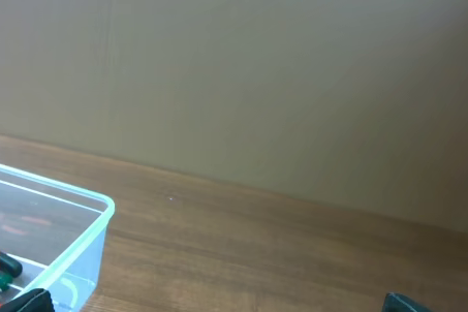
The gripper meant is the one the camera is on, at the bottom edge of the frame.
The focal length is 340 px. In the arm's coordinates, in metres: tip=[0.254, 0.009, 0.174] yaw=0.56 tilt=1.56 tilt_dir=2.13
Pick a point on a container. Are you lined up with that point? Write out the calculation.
Container: at (88, 246)
Spot straight below the gripper: below the image
Gap right in the image ~ -0.083 m
Gap up in the image ~ 0.145 m
Image right, in the arm's axes = (cos(yaw), sin(yaw)) = (cos(0.56), sin(0.56)) = (0.847, 0.531)
Image up, in the arm's axes = (-sin(yaw), cos(yaw)) = (-0.531, 0.847)
Move = gap right * image right + gap up * image up = -0.083 * (0.847, 0.531) + 0.145 * (-0.531, 0.847) = (-0.147, 0.079) m
New position = tip + move = (0.254, 0.009) + (-0.147, 0.079) = (0.107, 0.088) m
Length of the move = sqrt((-0.147)**2 + 0.079**2) = 0.167 m
Lined up (within 0.02 m)? 0.167 >= 0.02, so no
